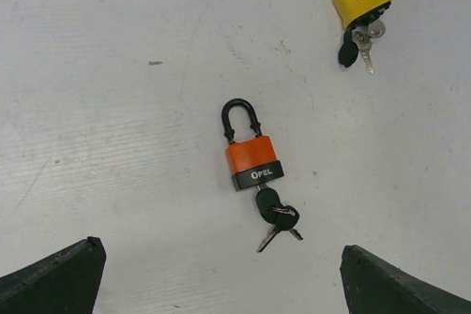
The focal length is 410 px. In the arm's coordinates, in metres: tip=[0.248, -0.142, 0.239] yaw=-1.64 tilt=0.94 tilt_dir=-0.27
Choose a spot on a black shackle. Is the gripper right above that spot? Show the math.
Black shackle: pixel (237, 101)
Going straight down, the gripper lands at: (164, 228)
Gap right in the picture ≈ 0.066 m
Gap up in the picture ≈ 0.119 m
Picture right, in the arm's axes = (cos(yaw), sin(yaw)) = (cos(-1.64), sin(-1.64)) = (-0.069, -0.998)
Picture up, in the arm's axes = (-sin(yaw), cos(yaw)) = (0.998, -0.069)
Move = gap right × picture right + gap up × picture up = 0.066 × (-0.069, -0.998) + 0.119 × (0.998, -0.069) = (0.114, -0.074) m
Goal = tip + move = (0.248, -0.142) + (0.114, -0.074) = (0.362, -0.216) m
Length of the move = √(0.114² + (-0.074)²) = 0.136 m
Lined up (within 0.02 m)? 0.136 ≥ 0.02, so no
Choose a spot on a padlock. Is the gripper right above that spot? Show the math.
Padlock: pixel (257, 169)
Going straight down, the gripper lands at: (164, 228)
Gap right in the picture ≈ 0.080 m
Gap up in the picture ≈ 0.054 m
Picture right, in the arm's axes = (cos(yaw), sin(yaw)) = (cos(-1.64), sin(-1.64)) = (-0.069, -0.998)
Picture up, in the arm's axes = (-sin(yaw), cos(yaw)) = (0.998, -0.069)
Move = gap right × picture right + gap up × picture up = 0.080 × (-0.069, -0.998) + 0.054 × (0.998, -0.069) = (0.048, -0.084) m
Goal = tip + move = (0.248, -0.142) + (0.048, -0.084) = (0.296, -0.226) m
Length of the move = √(0.048² + (-0.084)²) = 0.097 m
Lined up (within 0.02 m)? 0.097 ≥ 0.02, so no
